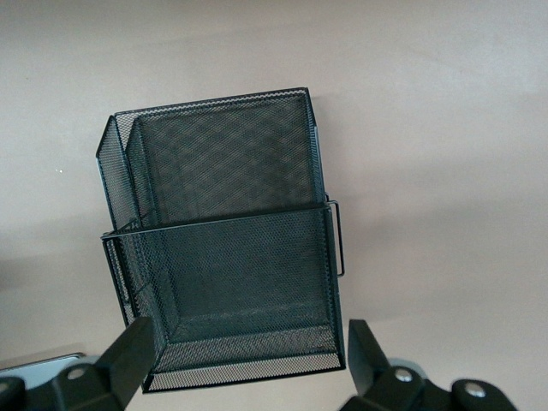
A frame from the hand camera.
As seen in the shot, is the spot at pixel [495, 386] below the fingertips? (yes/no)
Yes
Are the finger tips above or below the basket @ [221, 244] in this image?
Below
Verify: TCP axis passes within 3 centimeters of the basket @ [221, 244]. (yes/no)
No
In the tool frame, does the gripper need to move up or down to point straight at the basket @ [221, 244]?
Down
